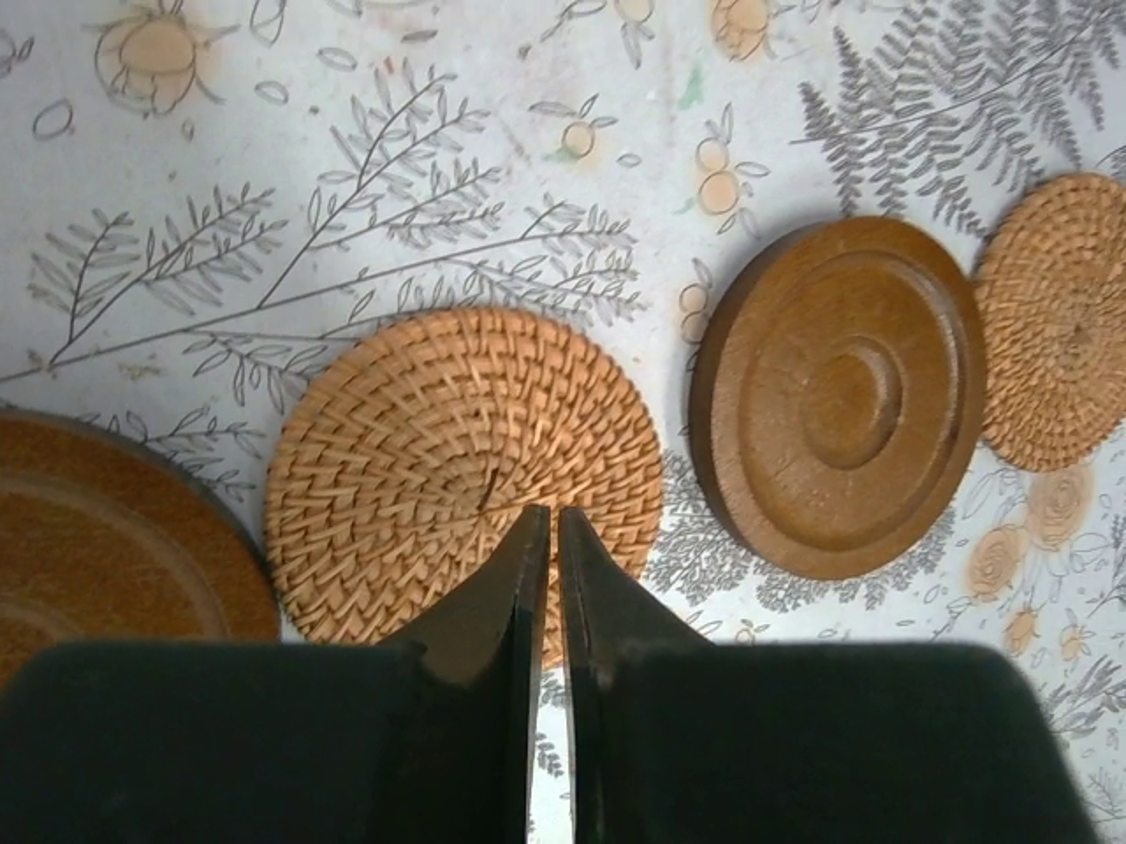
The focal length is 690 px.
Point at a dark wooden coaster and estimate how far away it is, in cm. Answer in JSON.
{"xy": [838, 396], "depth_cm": 20.8}
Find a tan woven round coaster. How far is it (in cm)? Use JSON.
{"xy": [1052, 264], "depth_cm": 23.6}
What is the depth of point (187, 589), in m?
0.139
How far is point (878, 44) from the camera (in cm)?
19.8
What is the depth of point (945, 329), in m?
0.214
